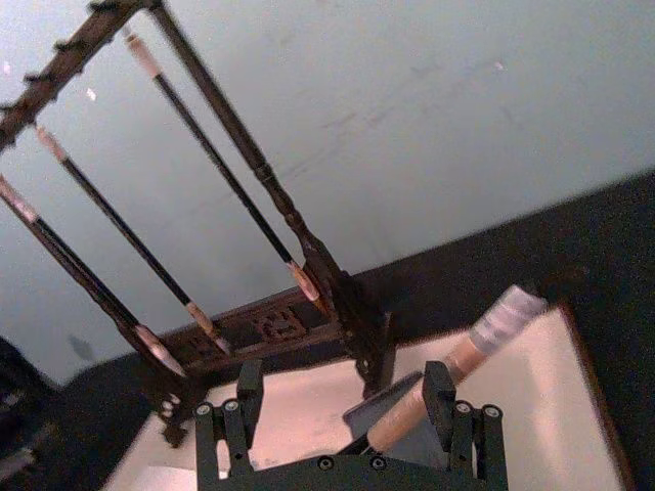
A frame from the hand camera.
1. i need the depth for the spot at pixel (x=467, y=31)
In this image, the depth of the spot at pixel (x=467, y=31) is roughly 14.1 inches.
2. How far does the spot at pixel (x=275, y=284) lie from the point of view of this shot?
The image puts the spot at pixel (x=275, y=284) at a depth of 23.1 inches.
3. What is the distance between the camera and the spot at pixel (x=148, y=227)?
The spot at pixel (x=148, y=227) sits 23.3 inches from the camera.
